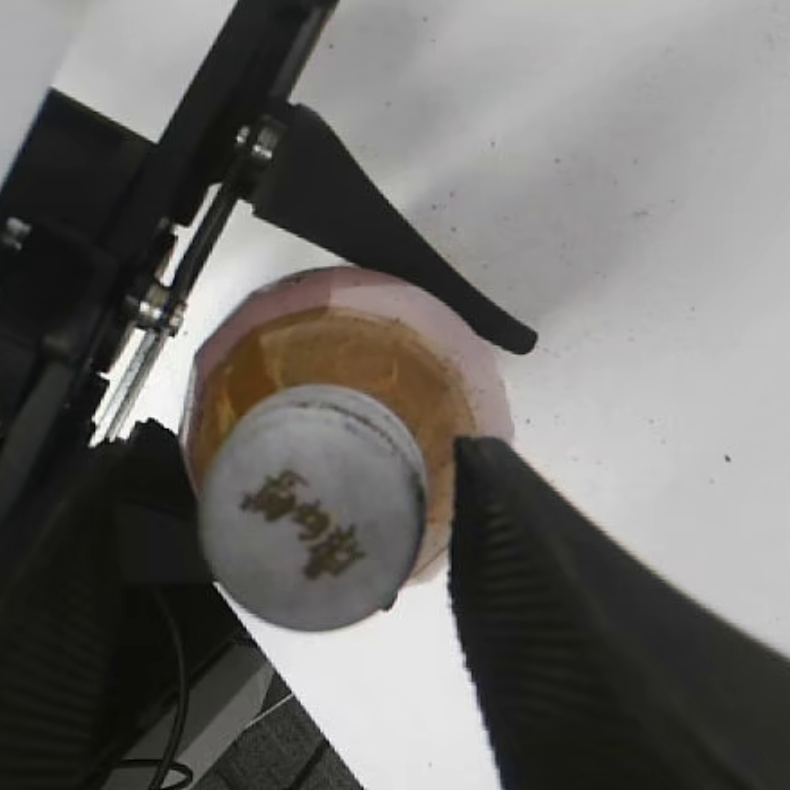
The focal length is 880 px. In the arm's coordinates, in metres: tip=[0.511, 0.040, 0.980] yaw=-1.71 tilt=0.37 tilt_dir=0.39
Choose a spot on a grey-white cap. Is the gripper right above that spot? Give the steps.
Grey-white cap: pixel (314, 501)
Spot straight below the gripper: (287, 509)
Error right in the image ≈ 0.006 m
Error up in the image ≈ 0.004 m
Image right, in the arm's axes = (cos(yaw), sin(yaw)) = (cos(-1.71), sin(-1.71)) = (-0.139, -0.990)
Image up, in the arm's axes = (-sin(yaw), cos(yaw)) = (0.990, -0.139)
Move = error right · image right + error up · image up = 0.006 · (-0.139, -0.990) + 0.004 · (0.990, -0.139) = (0.003, -0.006) m
Target = tip + move = (0.511, 0.040) + (0.003, -0.006) = (0.514, 0.034) m
Distance to move = √(0.003² + (-0.006)²) = 0.007 m
Lined up (within 0.02 m)? 0.007 < 0.02, so yes
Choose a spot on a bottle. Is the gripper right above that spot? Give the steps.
Bottle: pixel (333, 395)
Spot straight below the gripper: (287, 509)
Error right in the image ≈ 0.007 m
Error up in the image ≈ 0.016 m
Image right, in the arm's axes = (cos(yaw), sin(yaw)) = (cos(-1.71), sin(-1.71)) = (-0.139, -0.990)
Image up, in the arm's axes = (-sin(yaw), cos(yaw)) = (0.990, -0.139)
Move = error right · image right + error up · image up = 0.007 · (-0.139, -0.990) + 0.016 · (0.990, -0.139) = (0.015, -0.009) m
Target = tip + move = (0.511, 0.040) + (0.015, -0.009) = (0.526, 0.031) m
Distance to move = √(0.015² + (-0.009)²) = 0.017 m
Lined up (within 0.02 m)? 0.017 < 0.02, so yes
